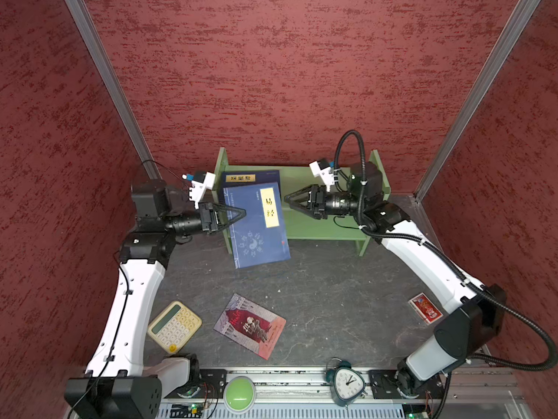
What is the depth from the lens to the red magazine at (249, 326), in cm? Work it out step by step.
True span ≈ 20.2 cm
Opposite edges: (221, 312), (277, 340)
Span in the image = √((277 - 221)² + (340 - 312)²) = 63 px
Focal length ≈ 270 px
Depth = focal length · true span / span in the image = 270 · 20.2 / 63 = 86.6 cm
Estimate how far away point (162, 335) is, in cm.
81.7
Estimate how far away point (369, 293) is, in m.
0.940
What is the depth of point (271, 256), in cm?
63.5
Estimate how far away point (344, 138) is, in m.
0.617
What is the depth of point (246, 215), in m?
0.623
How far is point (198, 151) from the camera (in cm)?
109.0
